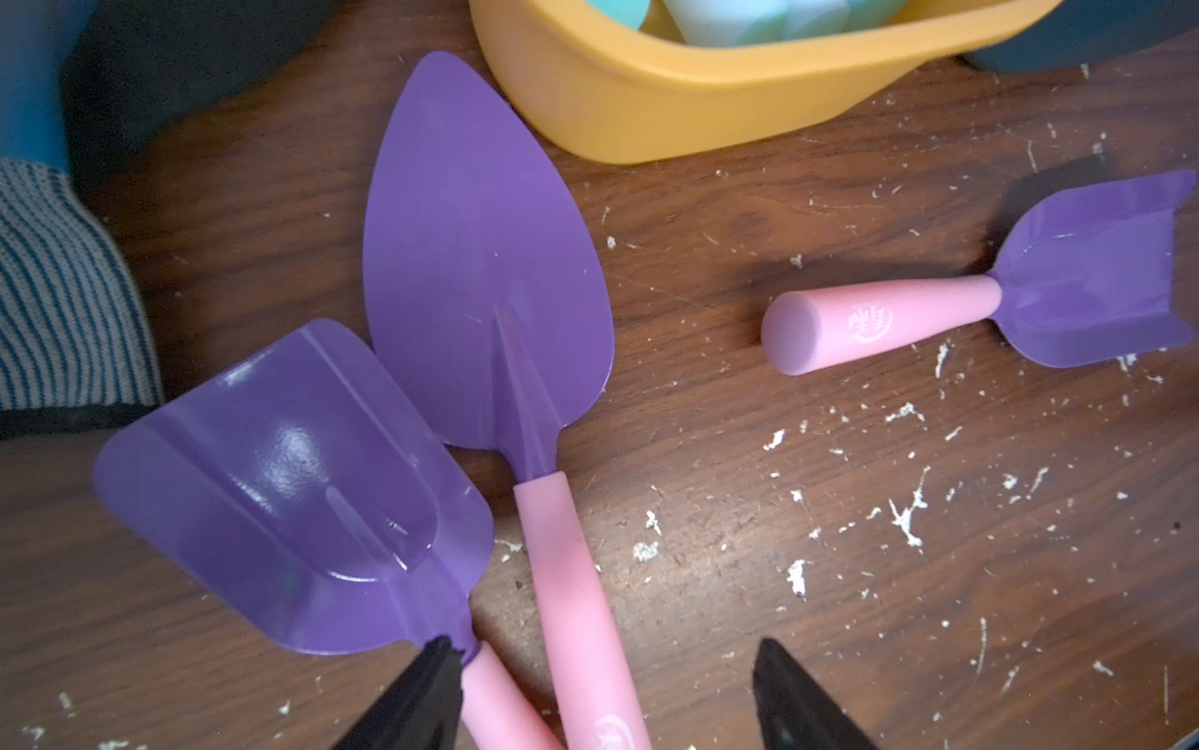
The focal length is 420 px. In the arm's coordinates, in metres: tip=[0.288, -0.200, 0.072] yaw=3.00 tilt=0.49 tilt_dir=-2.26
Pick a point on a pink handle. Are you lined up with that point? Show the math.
Pink handle: pixel (589, 667)
Spot straight below the gripper: (571, 580)
Offset right in the picture ≈ 0.004 m
Offset up in the picture ≈ -0.022 m
Picture right, in the arm's axes = (cos(yaw), sin(yaw)) = (cos(3.00), sin(3.00)) = (-0.990, 0.141)
Picture up, in the arm's axes = (-sin(yaw), cos(yaw)) = (-0.141, -0.990)
Move = offset right × picture right + offset up × picture up = 0.004 × (-0.990, 0.141) + (-0.022) × (-0.141, -0.990) = (-0.001, 0.022) m
Target = tip + move = (0.288, -0.200) + (-0.001, 0.022) = (0.287, -0.178) m
Distance to move = √((-0.001)² + 0.022²) = 0.022 m
Lined up (within 0.02 m)? 0.022 ≥ 0.02, so no
